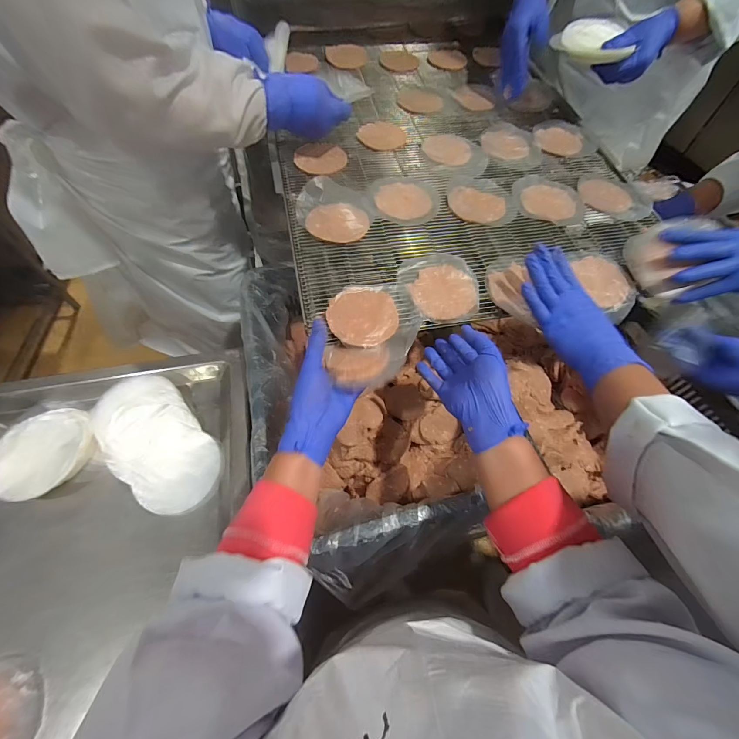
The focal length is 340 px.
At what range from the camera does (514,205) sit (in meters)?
0.543

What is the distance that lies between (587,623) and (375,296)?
376 millimetres

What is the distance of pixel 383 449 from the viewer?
0.533 meters

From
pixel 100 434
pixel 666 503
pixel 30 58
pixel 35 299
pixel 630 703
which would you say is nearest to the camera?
pixel 630 703

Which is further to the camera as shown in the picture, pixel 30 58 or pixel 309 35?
pixel 309 35

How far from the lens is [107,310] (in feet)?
2.843

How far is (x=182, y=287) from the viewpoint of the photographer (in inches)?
28.51

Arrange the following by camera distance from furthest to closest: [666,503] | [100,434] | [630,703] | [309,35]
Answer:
[309,35], [100,434], [666,503], [630,703]

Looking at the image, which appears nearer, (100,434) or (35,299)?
(100,434)

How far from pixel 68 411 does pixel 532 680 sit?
673mm

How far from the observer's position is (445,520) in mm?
434

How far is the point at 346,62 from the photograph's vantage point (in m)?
0.742

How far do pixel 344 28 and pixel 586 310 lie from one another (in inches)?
33.12

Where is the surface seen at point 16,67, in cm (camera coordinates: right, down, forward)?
(-39.6, -33.8, 38.0)

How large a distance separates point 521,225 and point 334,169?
1.040 feet

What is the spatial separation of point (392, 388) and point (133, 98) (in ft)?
1.631

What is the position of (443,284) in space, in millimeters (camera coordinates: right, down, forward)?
(101, -116, 463)

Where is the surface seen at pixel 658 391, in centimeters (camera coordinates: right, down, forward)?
(28.1, 2.2, 32.9)

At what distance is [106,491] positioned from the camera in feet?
1.622

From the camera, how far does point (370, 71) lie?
0.741 meters

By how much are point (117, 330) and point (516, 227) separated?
997mm

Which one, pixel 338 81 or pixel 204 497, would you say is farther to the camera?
pixel 338 81

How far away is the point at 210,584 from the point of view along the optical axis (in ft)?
0.874
